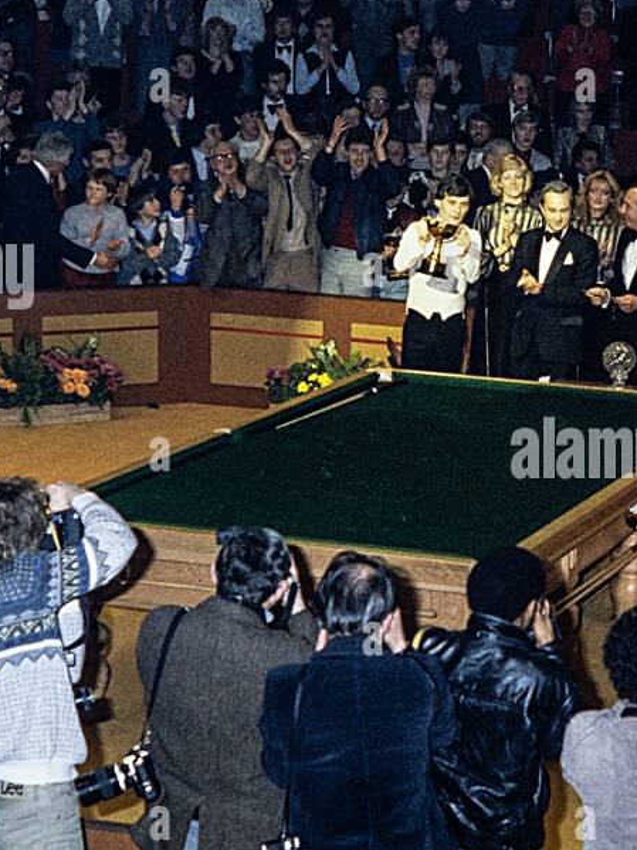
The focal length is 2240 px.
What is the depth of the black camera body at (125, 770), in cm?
618.8
